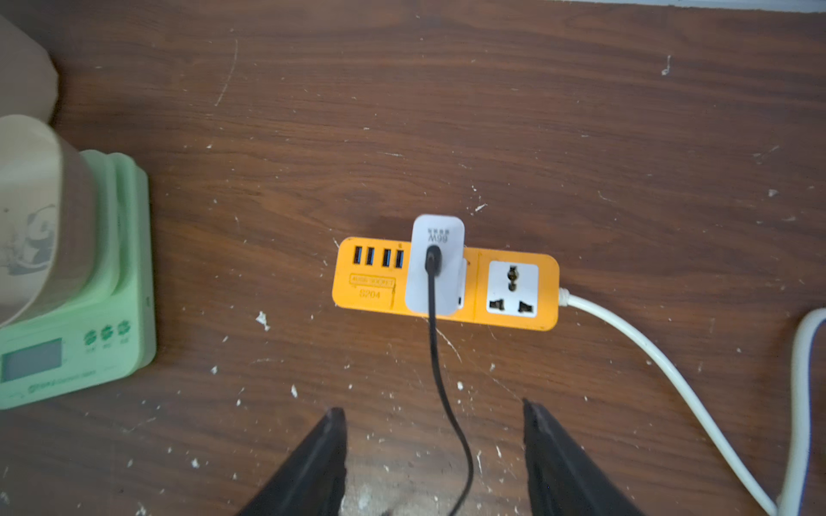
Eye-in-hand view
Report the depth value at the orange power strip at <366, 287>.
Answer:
20.9 centimetres.
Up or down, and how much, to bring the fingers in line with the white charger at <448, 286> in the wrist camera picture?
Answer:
0.8 centimetres up relative to the gripper axis.
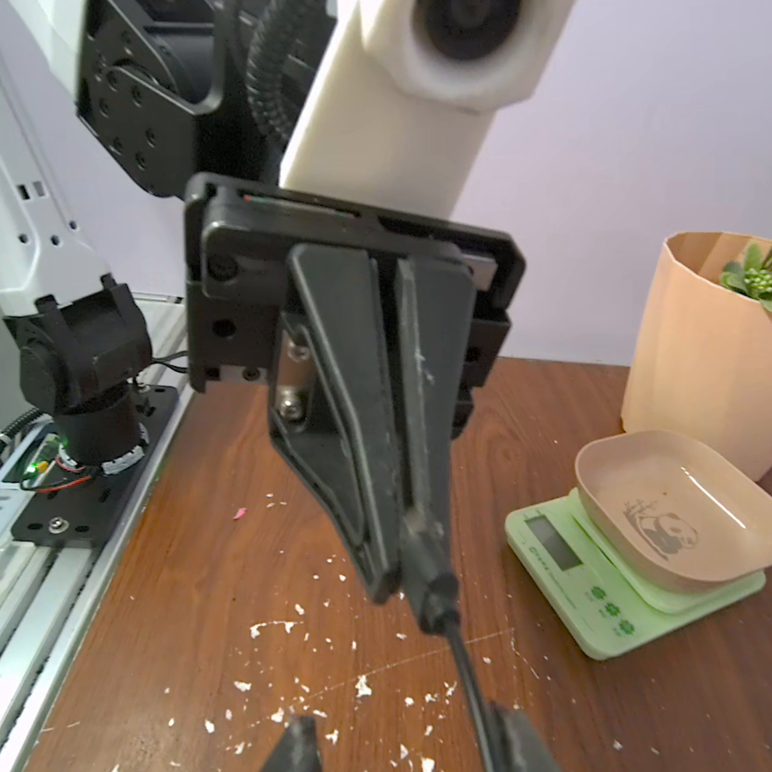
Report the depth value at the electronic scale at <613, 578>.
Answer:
40.3 centimetres.
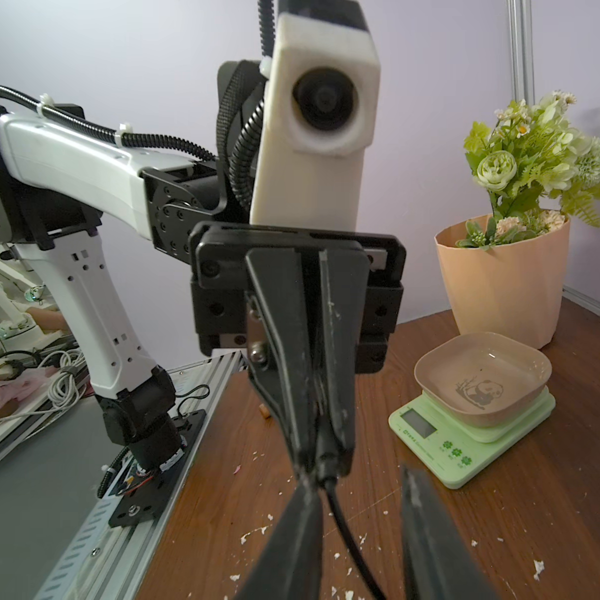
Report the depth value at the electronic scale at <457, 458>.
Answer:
37.1 centimetres.
